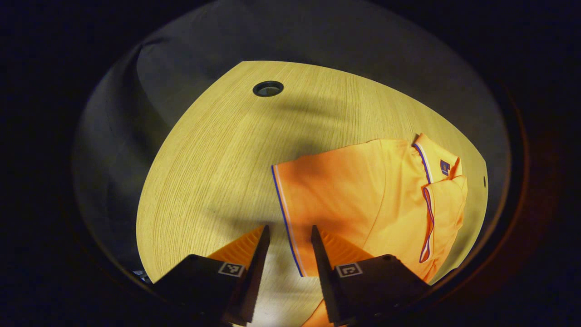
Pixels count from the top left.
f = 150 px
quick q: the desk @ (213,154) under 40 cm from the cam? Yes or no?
yes
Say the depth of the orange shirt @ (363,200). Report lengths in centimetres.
16.3
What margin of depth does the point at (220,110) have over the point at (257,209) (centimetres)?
6.4
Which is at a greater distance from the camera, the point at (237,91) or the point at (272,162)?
point at (237,91)
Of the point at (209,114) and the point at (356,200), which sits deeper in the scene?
point at (209,114)
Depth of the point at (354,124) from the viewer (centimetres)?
20.2
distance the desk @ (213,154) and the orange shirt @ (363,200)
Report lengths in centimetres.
21.7
